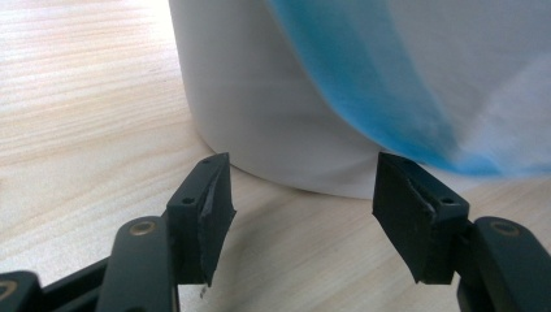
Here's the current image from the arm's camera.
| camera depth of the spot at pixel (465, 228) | 7 centimeters |
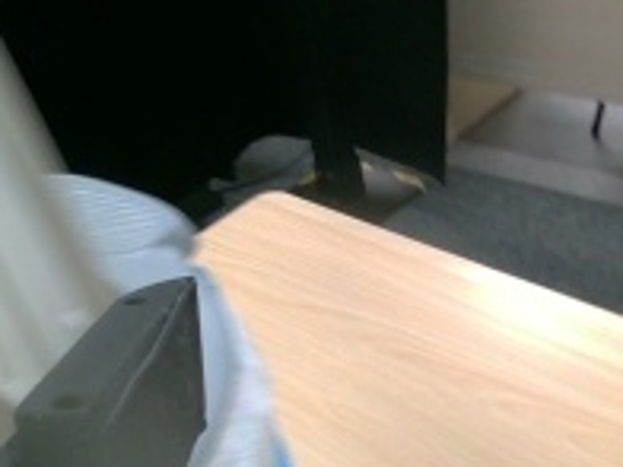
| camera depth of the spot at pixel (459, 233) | 166 centimeters |
